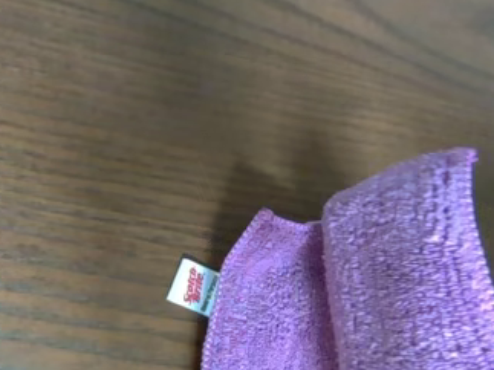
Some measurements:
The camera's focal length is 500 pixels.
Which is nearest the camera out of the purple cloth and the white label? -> purple cloth
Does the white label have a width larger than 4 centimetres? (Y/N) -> N.
